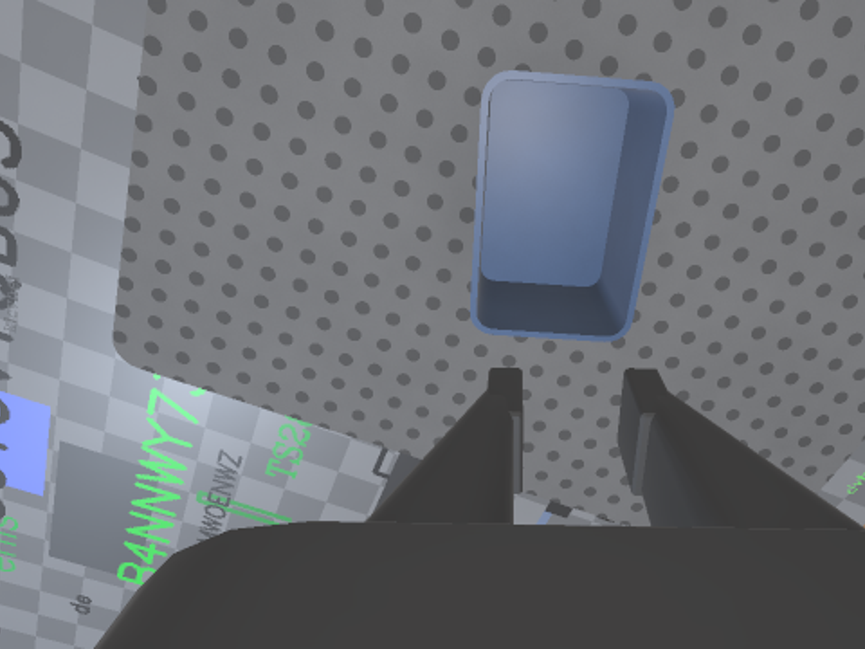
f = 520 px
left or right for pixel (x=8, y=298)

left

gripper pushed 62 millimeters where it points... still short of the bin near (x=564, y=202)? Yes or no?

yes

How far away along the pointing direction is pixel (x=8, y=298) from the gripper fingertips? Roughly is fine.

0.15 meters

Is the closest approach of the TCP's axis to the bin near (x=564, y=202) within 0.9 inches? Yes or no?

yes

